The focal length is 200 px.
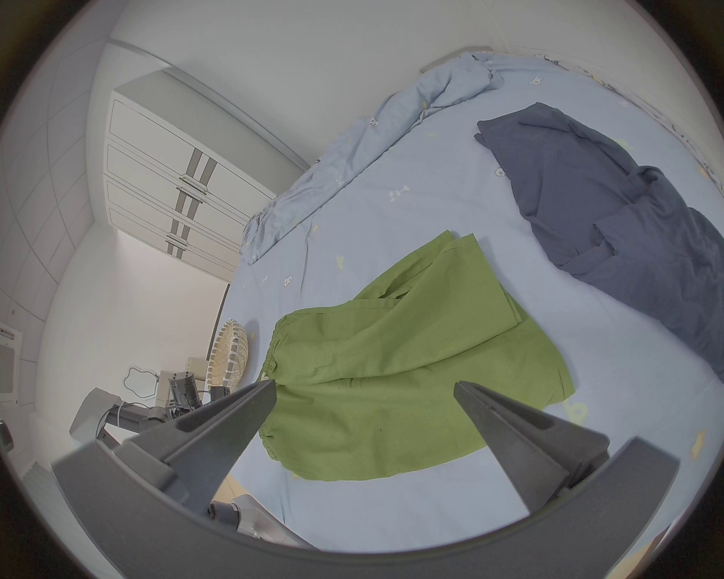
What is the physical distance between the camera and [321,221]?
1.934 feet

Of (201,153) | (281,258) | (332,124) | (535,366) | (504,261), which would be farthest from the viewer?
(332,124)

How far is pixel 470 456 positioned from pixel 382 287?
251 mm

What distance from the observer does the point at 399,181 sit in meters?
0.416

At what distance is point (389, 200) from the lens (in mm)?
409

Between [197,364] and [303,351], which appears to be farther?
[197,364]

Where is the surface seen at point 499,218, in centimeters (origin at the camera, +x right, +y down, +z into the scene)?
(19.5, -10.0, 23.2)

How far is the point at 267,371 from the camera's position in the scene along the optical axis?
1.353 feet

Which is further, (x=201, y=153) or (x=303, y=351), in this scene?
(x=201, y=153)

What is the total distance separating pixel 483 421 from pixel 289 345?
1.082 ft

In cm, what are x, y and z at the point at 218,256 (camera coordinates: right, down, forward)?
(-145.7, -34.1, 171.3)

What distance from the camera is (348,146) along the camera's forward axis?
59.2cm

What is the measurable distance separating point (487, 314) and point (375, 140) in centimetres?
60.0

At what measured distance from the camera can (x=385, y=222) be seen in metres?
0.385

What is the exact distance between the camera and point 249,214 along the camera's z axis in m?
1.325

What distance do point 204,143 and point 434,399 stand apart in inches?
61.73

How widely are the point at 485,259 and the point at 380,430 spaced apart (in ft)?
0.824

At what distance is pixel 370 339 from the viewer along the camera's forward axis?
23.1cm

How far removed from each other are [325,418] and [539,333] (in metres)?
0.304

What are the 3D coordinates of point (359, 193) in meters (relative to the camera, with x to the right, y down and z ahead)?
(-0.005, -0.263, 0.508)

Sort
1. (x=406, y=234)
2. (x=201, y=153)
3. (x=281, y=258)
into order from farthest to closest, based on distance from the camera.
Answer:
(x=201, y=153)
(x=281, y=258)
(x=406, y=234)

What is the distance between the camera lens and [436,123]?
427mm

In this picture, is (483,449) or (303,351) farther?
(303,351)
